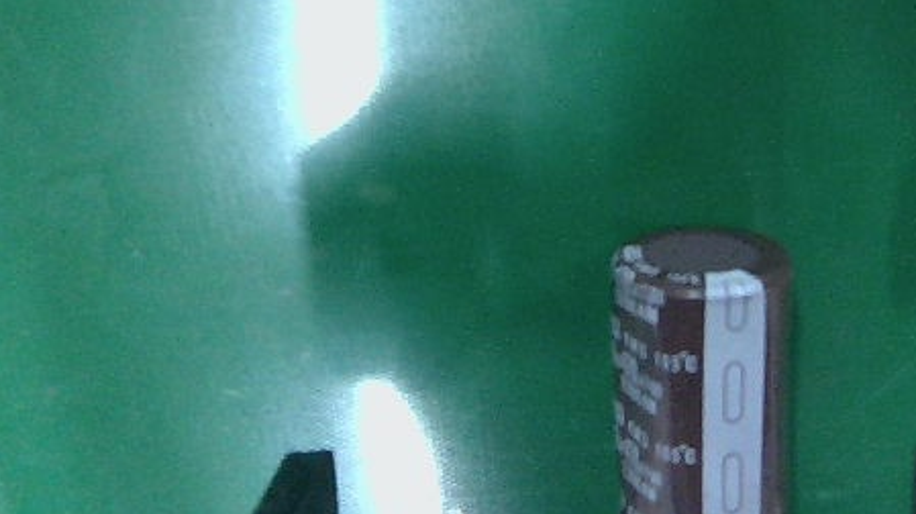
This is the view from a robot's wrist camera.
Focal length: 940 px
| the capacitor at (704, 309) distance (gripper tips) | 3.1 cm |
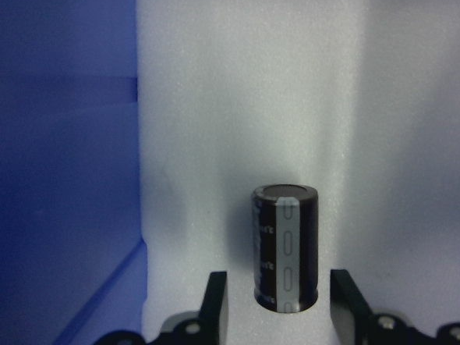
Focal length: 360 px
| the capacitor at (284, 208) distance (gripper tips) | 3.7 cm |
